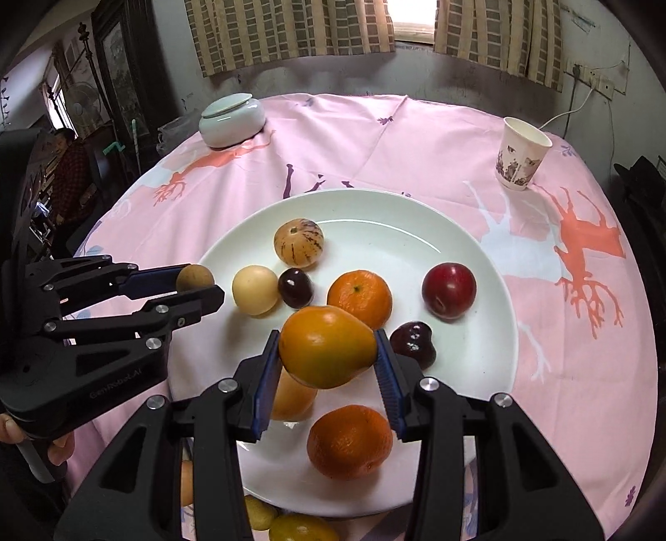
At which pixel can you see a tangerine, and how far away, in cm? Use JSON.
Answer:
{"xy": [359, 298], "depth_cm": 16.1}

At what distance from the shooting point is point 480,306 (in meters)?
0.167

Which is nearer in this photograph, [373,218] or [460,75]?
[373,218]

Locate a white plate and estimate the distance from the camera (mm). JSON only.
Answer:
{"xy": [479, 258], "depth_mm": 176}

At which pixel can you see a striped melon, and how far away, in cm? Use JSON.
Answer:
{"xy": [299, 242], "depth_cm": 19.7}

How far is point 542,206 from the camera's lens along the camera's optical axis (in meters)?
0.232

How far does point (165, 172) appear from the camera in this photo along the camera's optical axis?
411mm

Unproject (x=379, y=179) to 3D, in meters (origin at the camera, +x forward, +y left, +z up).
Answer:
(0.297, -0.061, 0.113)

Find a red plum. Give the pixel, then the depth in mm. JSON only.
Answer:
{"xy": [448, 290], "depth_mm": 156}

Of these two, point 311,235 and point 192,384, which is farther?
point 311,235

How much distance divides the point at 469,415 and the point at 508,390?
3.46 inches

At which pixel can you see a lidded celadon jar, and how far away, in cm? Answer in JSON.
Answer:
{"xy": [231, 120], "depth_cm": 38.7}

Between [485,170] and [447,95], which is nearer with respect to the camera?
[485,170]

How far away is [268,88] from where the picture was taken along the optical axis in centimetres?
95.7

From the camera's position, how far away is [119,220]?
1.103ft

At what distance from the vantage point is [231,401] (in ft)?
0.220

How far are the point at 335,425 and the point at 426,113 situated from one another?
1.696ft

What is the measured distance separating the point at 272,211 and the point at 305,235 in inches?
2.24

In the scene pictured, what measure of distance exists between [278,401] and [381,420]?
60 millimetres

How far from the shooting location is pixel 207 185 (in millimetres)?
346

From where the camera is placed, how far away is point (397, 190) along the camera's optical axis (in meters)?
0.281

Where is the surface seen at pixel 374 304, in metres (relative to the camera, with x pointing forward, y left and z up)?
(0.160, -0.028, -0.020)

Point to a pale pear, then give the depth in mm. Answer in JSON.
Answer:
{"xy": [255, 289], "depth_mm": 180}
